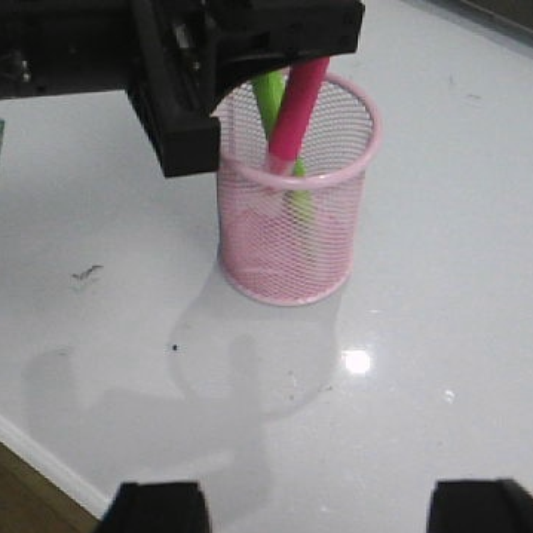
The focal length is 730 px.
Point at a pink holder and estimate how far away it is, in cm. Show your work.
Position in the image: (287, 226)
Edge pixels: (218, 190), (361, 190)
Size in the image = 361 - 218 = 143 px
True size ≈ 7.1 cm
Depth = focal length · true size / size in the image = 730 · 7.1 / 143 = 36.2 cm
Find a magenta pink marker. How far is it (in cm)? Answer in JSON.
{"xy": [303, 85], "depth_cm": 33.4}
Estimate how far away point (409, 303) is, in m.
0.425
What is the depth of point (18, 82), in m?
0.255
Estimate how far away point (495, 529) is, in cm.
9.9
